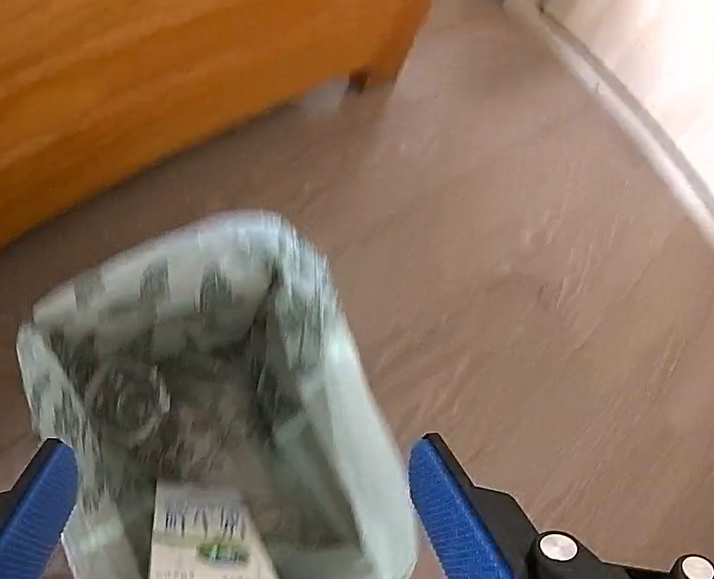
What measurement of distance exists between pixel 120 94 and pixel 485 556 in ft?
1.509

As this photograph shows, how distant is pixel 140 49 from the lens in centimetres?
38.1

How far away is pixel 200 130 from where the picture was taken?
1.832ft

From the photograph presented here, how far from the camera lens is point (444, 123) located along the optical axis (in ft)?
2.564

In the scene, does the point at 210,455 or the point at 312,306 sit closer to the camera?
the point at 312,306

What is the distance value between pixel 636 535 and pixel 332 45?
0.745 meters

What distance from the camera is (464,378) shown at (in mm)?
619

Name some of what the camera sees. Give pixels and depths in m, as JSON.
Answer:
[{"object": "pale green leaf-print bag", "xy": [335, 370], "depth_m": 0.333}]

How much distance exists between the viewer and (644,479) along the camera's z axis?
0.636 meters

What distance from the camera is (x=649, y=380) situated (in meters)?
0.702

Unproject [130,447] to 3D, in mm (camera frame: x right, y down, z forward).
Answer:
(-191, 138, 411)

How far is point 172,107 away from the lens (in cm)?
48.5

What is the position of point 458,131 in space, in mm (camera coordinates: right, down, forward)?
(163, -239, 782)

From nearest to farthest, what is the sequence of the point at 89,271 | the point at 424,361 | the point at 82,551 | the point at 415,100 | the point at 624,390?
the point at 82,551 < the point at 89,271 < the point at 424,361 < the point at 624,390 < the point at 415,100

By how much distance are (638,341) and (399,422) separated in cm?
41.9

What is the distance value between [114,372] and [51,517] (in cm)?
36.3

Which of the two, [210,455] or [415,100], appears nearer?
[210,455]

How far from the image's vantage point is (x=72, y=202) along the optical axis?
498mm
